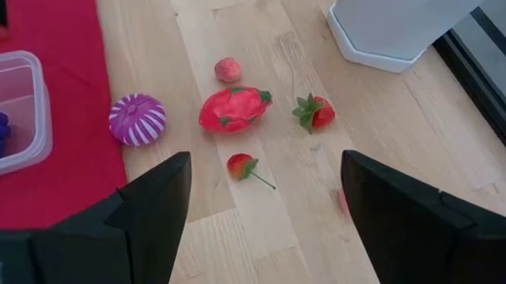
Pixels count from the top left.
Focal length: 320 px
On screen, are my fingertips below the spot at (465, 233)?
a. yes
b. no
b. no

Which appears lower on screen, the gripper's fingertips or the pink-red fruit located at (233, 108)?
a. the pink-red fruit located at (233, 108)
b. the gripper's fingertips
b. the gripper's fingertips

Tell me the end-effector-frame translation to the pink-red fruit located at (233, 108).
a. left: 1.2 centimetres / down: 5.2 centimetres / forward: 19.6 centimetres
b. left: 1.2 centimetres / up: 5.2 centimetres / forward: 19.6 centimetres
a. left: 1.2 centimetres / down: 5.2 centimetres / forward: 19.6 centimetres

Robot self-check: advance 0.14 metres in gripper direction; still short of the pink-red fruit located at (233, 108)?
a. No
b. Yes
b. Yes

